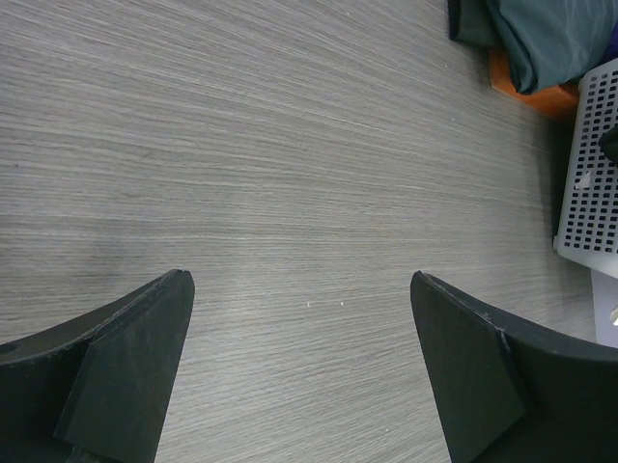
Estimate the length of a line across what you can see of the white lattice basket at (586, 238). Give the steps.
True span ~ 27.6 cm
Edge pixels: (586, 75), (586, 264)
Span in the image = 264 - 75 = 189 px
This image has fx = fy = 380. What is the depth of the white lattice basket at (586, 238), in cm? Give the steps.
Depth = focal length * true span / span in the image = 380 * 27.6 / 189 = 55.5 cm
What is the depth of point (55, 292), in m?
0.196
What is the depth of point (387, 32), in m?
0.380
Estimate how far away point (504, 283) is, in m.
0.481
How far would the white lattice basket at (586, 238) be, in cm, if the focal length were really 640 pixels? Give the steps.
Depth = focal length * true span / span in the image = 640 * 27.6 / 189 = 93.5 cm
